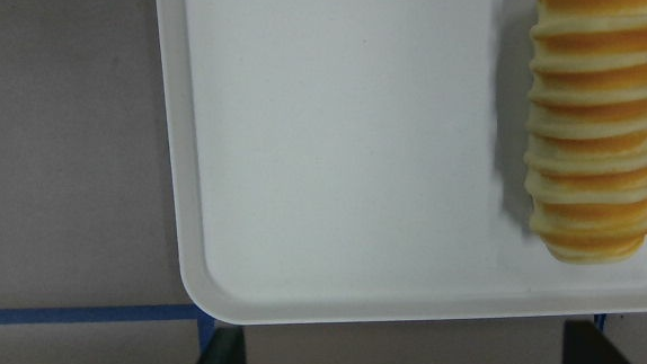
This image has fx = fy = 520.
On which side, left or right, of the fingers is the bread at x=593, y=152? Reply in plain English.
For alignment with the bread at x=593, y=152, the direction of travel is right.
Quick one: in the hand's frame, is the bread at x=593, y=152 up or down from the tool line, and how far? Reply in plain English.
The gripper's vertical error to the bread at x=593, y=152, expressed in its own frame, is 2 in up.
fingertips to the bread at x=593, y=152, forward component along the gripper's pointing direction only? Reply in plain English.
The fingertips would come level with the bread at x=593, y=152 after a forward move of 4 in.
